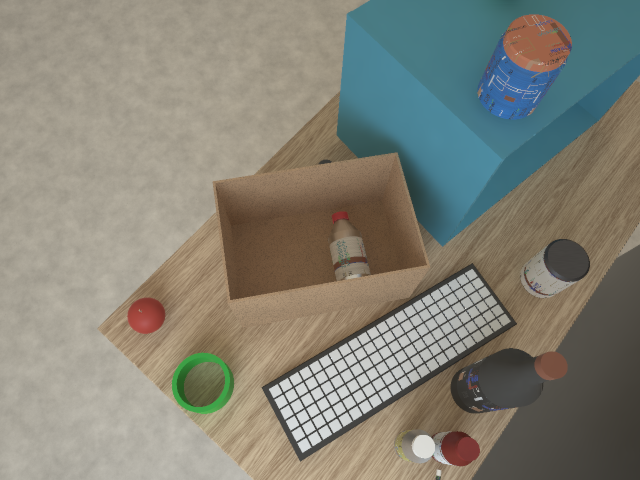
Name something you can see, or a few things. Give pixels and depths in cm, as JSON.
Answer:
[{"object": "bottle", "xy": [414, 446], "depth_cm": 68.9}]

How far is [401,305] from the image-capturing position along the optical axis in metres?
0.88

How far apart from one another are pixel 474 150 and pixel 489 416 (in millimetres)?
443

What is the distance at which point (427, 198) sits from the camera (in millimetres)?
869

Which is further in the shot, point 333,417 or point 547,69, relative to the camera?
point 333,417

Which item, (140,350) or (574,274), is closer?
(574,274)

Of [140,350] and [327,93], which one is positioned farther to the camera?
[327,93]

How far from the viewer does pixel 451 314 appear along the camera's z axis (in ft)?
2.85

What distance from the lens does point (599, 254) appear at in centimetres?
93.5

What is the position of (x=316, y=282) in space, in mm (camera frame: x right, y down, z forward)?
(-6, 77, 902)

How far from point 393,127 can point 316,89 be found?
49.72 inches

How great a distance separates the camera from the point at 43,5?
2139 mm

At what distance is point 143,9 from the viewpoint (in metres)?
2.14

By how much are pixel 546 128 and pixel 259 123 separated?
3.834 feet

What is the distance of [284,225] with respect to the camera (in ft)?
3.09

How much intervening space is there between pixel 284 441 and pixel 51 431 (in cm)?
106.7

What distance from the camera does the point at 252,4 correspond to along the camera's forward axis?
2.16 metres

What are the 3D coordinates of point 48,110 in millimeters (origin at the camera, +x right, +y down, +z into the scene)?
(-1054, -503, 1942)
